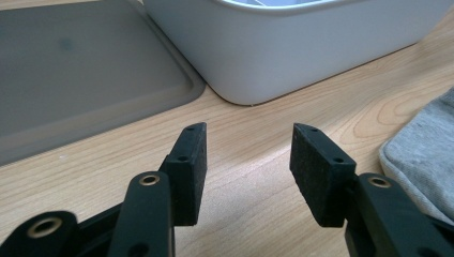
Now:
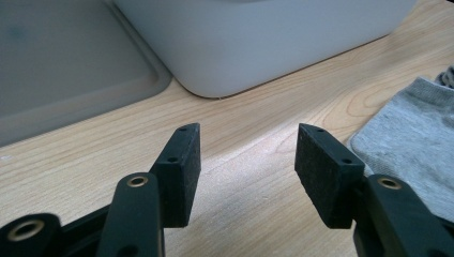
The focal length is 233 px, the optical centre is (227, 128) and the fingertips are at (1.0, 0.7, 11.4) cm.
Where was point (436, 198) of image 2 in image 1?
out of view
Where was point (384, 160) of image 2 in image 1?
[421, 168]
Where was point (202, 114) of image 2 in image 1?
[236, 120]
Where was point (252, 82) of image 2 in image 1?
[282, 90]
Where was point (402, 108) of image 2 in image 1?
[435, 117]
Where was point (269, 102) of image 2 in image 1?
[299, 109]
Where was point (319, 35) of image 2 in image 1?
[349, 45]
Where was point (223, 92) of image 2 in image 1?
[254, 99]
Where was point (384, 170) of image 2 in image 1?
[421, 179]
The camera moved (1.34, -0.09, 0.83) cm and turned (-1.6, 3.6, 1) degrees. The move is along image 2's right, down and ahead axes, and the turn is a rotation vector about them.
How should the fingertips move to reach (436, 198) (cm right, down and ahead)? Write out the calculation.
Match in image 1: out of view, so can't triangulate
Depth by eye ~ 13.5 cm
Right of the camera = (x - centre x) * depth / focal length = (436 - 227) * 13.5 / 233 = 12.1 cm
Down from the camera = (y - centre y) * depth / focal length = (198 - 128) * 13.5 / 233 = 4.1 cm
From the fingertips = (right, down, depth) - fingertips = (12.1, 4.1, 13.5) - (1.0, 0.7, 11.4) = (11.1, 3.4, 2.1) cm
Between the fingers? no
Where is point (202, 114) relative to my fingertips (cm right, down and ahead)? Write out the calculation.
Match in image 1: (236, 120)
Lens distortion: small
Without the rotation = (236, 120) rotated by (1.6, -3.6, -1) degrees = (221, 113)
Disparity in x = 221 - 202 = 19 px
Pixels from centre = 221 - 227 = -6 px
Depth = (focal length * move right - pixels from centre * move ahead) / disparity = (233 * 1.34 - (-6) * 0.83) / 19 = (312.22 - (-4.98)) / 19 = 317.2 / 19 = 16.7 cm
Right of the camera = (x - centre x) * depth / focal length = (202 - 227) * 16.7 / 233 = -1.8 cm
Down from the camera = (y - centre y) * depth / focal length = (114 - 128) * 16.7 / 233 = -1.0 cm
From the fingertips = (right, down, depth) - fingertips = (-1.8, -1.0, 16.7) - (1.0, 0.7, 11.4) = (-2.8, -1.7, 5.3) cm
Between the fingers? no
